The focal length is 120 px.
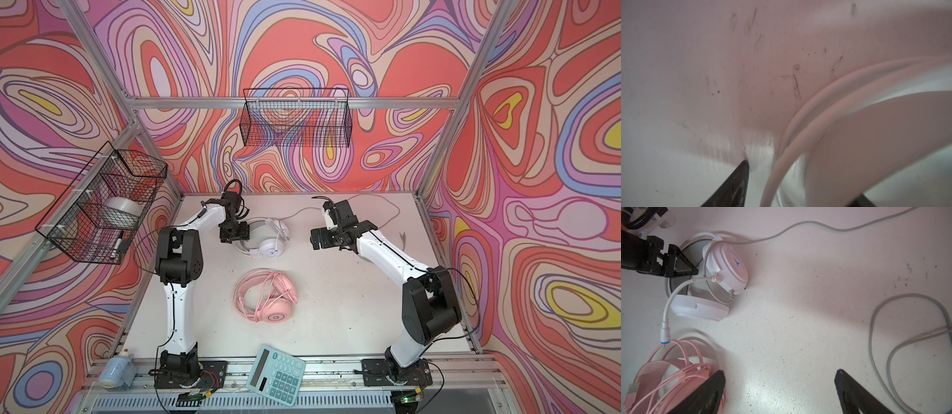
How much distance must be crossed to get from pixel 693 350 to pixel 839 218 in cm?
44.6

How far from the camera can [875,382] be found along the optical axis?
0.637ft

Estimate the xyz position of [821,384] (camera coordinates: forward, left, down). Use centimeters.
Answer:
(21.1, -7.5, 12.6)

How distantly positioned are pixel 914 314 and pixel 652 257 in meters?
0.477

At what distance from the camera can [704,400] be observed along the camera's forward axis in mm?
67

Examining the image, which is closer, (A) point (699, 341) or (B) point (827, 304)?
(B) point (827, 304)

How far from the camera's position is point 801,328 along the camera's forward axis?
235mm

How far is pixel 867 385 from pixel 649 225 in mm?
496

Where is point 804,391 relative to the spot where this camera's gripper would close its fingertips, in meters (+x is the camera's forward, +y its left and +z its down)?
(0.121, -0.047, 0.092)

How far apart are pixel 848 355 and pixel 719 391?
8.28 inches

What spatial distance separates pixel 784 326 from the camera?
0.799 ft

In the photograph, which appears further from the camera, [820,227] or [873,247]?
[820,227]

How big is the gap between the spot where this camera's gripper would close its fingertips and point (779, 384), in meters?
0.157

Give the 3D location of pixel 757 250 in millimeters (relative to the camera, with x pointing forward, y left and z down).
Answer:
(290, 56, -140)

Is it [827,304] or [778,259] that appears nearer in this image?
[827,304]

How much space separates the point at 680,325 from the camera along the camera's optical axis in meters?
0.305

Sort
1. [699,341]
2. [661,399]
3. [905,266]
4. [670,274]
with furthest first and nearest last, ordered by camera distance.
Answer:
[699,341], [670,274], [905,266], [661,399]

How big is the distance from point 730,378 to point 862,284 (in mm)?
325

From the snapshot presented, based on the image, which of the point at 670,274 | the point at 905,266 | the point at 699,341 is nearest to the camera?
the point at 905,266

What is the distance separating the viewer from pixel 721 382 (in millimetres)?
87

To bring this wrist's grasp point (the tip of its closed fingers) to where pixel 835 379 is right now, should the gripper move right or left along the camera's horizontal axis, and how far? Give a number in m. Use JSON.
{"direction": "right", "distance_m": 0.049}

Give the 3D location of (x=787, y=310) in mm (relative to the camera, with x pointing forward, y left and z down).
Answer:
(248, -17, 1)

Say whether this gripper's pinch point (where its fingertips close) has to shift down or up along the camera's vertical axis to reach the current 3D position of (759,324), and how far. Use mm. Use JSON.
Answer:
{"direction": "up", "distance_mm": 21}

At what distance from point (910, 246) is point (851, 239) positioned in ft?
0.336

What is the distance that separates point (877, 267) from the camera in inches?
8.77

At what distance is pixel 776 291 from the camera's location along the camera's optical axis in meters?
0.261

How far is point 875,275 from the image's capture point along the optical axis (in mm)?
221
